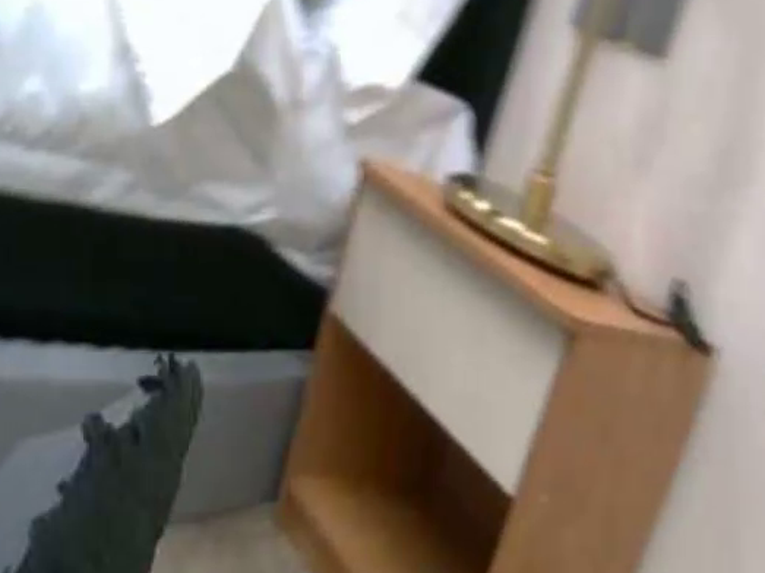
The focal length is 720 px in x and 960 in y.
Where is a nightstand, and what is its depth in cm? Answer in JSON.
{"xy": [495, 426], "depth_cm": 77.3}
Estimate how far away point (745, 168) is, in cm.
94.1
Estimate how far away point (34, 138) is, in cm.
71.5
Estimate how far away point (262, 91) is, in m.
0.764
